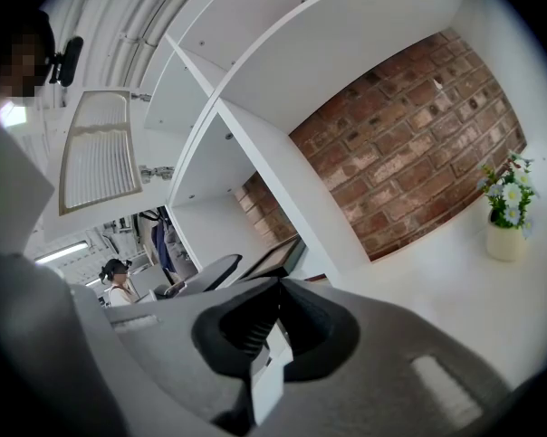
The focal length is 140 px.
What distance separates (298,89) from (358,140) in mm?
228

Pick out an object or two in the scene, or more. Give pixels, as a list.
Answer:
- brick wall (409, 137)
- potted plant (507, 214)

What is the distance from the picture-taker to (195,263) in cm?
30.4

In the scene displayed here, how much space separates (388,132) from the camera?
10.58 inches

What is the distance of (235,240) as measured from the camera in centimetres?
39.7

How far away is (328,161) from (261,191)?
0.268 m

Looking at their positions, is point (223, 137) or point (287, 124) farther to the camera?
point (287, 124)

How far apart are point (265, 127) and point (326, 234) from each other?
21.1 centimetres

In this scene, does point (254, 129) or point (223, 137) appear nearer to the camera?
point (254, 129)

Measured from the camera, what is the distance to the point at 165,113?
328 mm

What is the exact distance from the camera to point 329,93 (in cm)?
24.8

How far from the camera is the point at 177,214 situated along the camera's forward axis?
30.3 cm

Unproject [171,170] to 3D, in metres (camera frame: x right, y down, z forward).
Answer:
(-0.301, -0.138, 0.337)

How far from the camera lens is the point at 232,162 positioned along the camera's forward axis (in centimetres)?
29.6

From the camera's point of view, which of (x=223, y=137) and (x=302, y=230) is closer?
(x=302, y=230)

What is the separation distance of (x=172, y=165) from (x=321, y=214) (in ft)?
1.455

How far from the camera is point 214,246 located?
13.34 inches

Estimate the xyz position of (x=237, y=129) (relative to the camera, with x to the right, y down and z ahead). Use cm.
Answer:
(-4.4, -10.7, 14.5)
